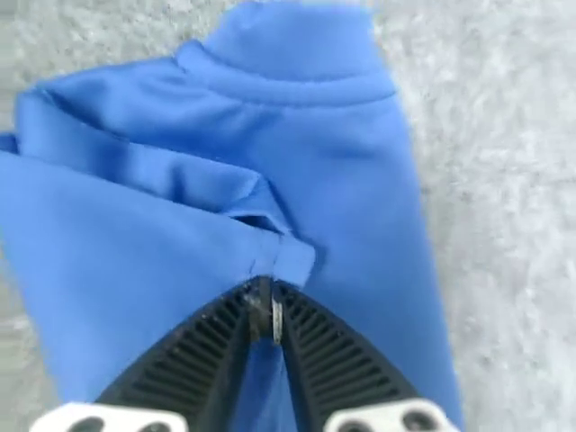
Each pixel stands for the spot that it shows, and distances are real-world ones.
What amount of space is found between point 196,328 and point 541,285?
0.146 metres

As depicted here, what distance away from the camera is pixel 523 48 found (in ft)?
0.510

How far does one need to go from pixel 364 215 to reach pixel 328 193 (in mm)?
14

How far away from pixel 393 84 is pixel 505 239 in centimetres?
8.1

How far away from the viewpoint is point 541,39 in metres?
0.157

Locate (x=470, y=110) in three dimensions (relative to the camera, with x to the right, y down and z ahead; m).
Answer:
(0.066, -0.040, 0.154)

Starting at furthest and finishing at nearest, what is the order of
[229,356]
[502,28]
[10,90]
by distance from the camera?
1. [502,28]
2. [10,90]
3. [229,356]

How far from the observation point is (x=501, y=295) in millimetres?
168

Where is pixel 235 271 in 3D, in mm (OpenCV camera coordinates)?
(-19, 17, 125)

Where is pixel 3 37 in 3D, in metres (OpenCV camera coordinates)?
(-0.085, -0.052, 0.116)

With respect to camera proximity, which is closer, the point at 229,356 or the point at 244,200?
the point at 229,356

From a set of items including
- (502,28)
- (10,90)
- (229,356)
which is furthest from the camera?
(502,28)

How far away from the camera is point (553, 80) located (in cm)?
16.1

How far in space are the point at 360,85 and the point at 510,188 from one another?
3.10 inches

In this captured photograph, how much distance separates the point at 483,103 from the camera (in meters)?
0.155

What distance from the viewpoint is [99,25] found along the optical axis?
121mm

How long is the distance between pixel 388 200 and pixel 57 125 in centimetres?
10.0

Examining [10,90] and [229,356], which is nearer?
[229,356]

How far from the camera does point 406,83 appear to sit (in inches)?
5.77

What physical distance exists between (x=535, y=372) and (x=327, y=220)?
0.122 m

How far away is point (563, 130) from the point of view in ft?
0.540

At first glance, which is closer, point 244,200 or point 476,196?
point 244,200

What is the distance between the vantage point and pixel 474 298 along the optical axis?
165 millimetres
